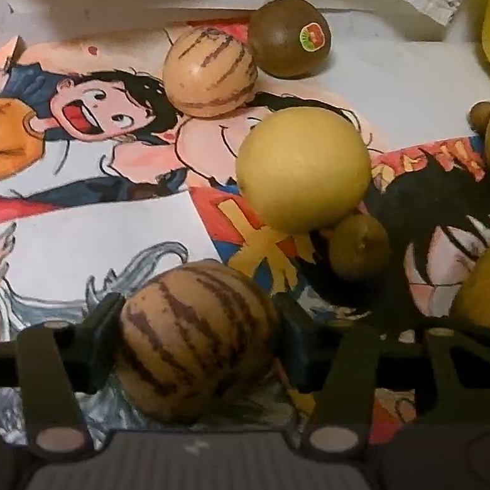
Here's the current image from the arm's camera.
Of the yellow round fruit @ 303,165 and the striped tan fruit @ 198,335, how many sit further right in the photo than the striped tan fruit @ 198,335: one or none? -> one
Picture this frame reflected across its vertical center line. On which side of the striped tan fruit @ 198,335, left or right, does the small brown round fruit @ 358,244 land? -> left
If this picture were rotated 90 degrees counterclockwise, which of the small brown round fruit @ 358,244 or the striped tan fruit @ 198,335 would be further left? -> the small brown round fruit
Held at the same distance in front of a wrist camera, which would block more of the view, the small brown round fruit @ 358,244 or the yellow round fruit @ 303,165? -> the yellow round fruit
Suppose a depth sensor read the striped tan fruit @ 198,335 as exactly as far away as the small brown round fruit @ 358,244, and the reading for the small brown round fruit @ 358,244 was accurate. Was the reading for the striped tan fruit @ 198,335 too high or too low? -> too high
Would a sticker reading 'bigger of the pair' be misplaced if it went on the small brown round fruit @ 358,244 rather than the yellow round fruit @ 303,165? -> yes
